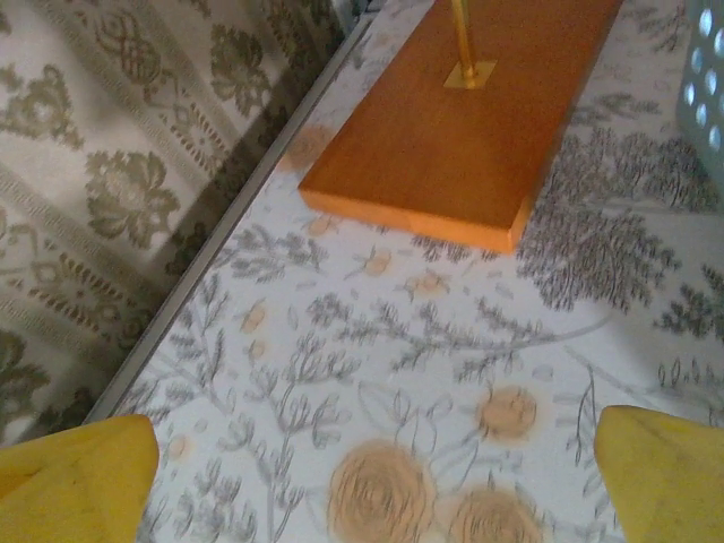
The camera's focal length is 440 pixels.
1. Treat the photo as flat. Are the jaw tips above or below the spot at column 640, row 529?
above
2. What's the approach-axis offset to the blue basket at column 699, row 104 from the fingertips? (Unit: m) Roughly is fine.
around 0.12 m
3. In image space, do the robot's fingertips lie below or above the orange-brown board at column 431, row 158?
below
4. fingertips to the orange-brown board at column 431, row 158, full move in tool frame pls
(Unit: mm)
31 mm right, 26 mm up and 157 mm forward
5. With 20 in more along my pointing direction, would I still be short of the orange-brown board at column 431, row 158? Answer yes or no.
no
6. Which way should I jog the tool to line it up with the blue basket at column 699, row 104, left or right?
right
